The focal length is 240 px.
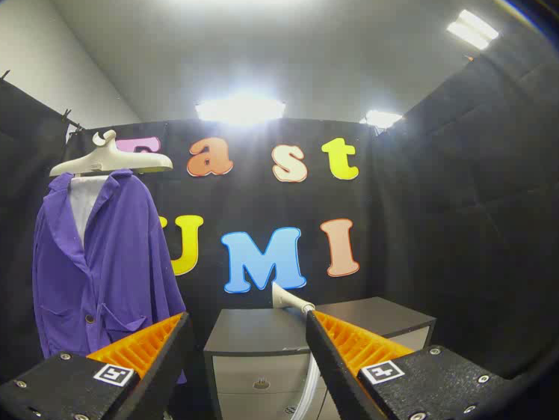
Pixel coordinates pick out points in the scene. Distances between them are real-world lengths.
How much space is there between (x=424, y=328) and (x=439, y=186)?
0.729 metres

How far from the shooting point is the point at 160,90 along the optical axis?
241.6cm

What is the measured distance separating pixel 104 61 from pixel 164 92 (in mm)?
952

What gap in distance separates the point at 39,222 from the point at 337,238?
1143mm

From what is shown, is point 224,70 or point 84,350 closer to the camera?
point 84,350

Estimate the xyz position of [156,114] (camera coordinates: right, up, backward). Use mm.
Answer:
(-1665, 1549, -2857)

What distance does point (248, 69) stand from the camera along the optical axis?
7.448 feet

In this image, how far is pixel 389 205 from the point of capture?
1178 mm

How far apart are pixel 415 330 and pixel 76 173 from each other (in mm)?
949

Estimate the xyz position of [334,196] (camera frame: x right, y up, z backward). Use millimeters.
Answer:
(275, 76, -1197)

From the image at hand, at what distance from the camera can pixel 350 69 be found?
2277 millimetres

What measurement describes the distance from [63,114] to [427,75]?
12.012ft

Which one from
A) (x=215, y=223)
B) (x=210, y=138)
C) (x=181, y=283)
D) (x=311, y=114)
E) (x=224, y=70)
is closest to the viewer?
(x=181, y=283)

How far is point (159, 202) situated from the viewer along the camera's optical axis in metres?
0.983

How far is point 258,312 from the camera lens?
0.645 meters

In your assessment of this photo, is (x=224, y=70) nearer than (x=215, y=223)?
No

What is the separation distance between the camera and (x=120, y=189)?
0.457 m

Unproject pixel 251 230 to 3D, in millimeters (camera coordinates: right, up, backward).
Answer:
(-119, -103, -1044)

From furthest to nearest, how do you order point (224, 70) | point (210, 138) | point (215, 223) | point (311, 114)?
point (311, 114)
point (224, 70)
point (210, 138)
point (215, 223)

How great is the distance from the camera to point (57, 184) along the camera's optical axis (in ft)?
1.356

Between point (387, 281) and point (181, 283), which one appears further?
point (387, 281)

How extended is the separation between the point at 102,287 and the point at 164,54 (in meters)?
2.664

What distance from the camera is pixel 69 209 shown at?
16.66 inches
